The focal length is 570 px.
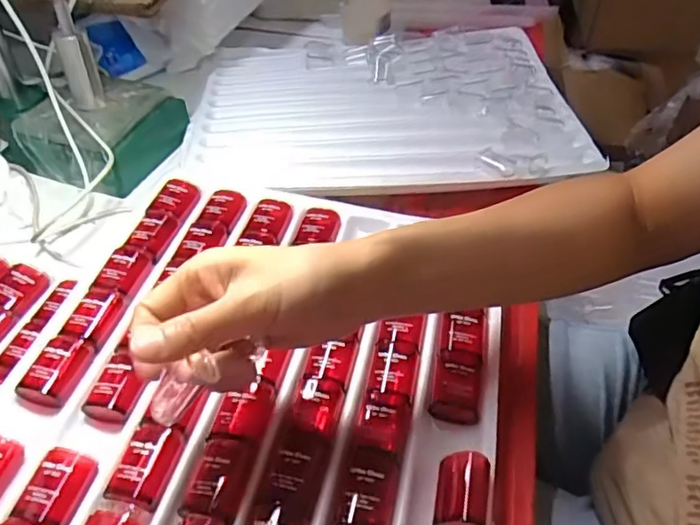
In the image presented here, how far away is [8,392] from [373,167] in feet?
1.120

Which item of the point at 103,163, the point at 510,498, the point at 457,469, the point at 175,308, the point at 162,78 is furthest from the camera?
the point at 162,78

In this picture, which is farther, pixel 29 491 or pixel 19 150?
pixel 19 150

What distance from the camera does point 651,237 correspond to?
357mm

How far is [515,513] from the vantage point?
0.346m

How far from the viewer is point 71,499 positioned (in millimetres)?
310

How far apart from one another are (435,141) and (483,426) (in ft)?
0.986

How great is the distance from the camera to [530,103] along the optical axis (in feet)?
1.981

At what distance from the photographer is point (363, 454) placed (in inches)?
12.83

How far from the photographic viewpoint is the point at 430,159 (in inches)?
21.27

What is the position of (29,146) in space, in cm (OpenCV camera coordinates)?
(-30.9, -11.2, 54.9)

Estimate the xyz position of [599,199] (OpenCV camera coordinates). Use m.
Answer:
(0.152, -0.039, 0.346)

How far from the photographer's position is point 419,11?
79.4cm

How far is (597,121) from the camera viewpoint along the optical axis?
144.7 centimetres

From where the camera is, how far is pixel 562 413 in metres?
0.477

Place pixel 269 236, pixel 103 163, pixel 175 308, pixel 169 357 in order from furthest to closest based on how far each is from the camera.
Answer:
pixel 103 163
pixel 269 236
pixel 175 308
pixel 169 357

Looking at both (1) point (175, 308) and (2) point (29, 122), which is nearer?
(1) point (175, 308)

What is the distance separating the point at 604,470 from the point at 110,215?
0.464 metres

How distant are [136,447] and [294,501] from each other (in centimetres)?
9.5

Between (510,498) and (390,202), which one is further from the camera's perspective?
(390,202)

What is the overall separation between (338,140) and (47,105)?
0.917 ft

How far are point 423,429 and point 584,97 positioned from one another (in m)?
1.278

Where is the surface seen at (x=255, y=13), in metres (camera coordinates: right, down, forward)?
(-0.131, -0.343, 0.784)
